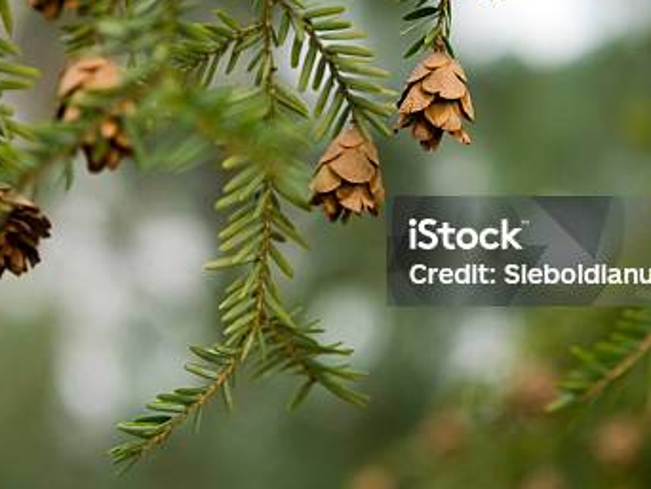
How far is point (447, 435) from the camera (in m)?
1.244
